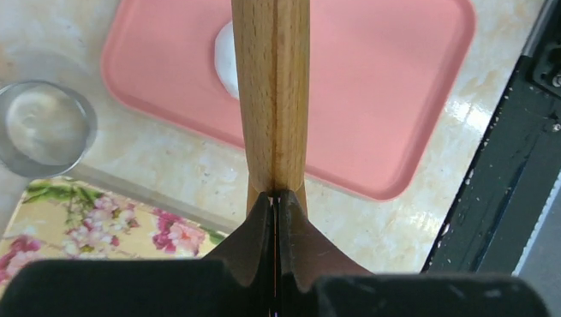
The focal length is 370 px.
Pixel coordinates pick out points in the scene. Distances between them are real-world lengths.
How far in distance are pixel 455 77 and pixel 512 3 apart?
0.359 ft

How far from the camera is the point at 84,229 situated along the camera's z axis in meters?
0.313

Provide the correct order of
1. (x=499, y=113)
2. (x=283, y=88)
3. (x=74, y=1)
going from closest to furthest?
(x=283, y=88) < (x=74, y=1) < (x=499, y=113)

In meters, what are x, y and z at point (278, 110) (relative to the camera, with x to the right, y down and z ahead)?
(-0.001, -0.017, 0.127)

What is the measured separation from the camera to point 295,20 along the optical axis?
113mm

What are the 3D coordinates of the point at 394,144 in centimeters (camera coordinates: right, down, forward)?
(11.6, -1.5, 37.7)

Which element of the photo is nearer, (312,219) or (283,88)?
(283,88)

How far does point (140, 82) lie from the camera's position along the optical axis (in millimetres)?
304

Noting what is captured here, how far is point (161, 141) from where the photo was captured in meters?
0.319

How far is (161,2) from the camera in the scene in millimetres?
296

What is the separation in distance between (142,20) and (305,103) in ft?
0.728

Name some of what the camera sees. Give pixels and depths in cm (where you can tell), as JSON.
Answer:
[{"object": "wooden roller", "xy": [269, 66], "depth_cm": 11.9}, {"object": "metal ring", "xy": [39, 126]}]

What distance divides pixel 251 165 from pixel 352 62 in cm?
23.7

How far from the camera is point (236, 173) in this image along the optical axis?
34.1 cm

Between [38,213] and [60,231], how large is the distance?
0.022 metres

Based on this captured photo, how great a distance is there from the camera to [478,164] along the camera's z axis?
410mm

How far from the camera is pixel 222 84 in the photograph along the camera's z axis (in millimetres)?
320

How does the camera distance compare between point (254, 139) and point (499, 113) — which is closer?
point (254, 139)
